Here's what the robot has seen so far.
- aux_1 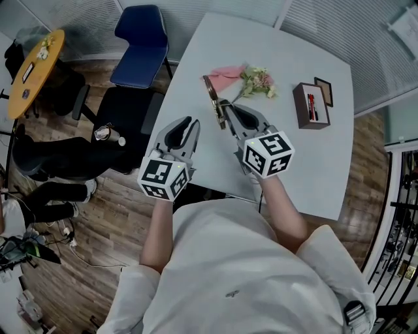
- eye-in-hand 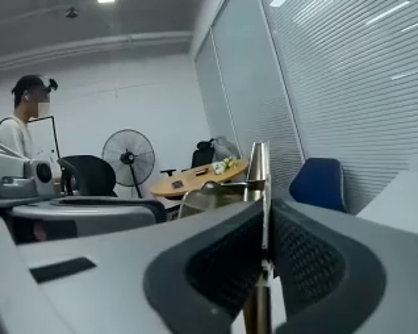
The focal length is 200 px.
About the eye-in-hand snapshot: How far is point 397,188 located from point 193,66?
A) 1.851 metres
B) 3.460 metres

B)

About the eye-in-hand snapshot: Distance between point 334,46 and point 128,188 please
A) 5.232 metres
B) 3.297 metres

B)

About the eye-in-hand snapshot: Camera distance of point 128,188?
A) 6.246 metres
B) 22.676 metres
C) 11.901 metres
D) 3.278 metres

D)

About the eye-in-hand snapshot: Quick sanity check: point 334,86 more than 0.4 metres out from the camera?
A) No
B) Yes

B)

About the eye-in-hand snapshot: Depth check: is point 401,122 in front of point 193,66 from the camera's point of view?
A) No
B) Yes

B)

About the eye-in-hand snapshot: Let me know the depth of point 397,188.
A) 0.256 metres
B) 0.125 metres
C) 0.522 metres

C)

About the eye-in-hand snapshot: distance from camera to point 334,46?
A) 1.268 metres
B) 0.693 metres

B)

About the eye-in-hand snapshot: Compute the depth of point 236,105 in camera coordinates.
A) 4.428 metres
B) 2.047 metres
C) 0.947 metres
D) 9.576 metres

B)

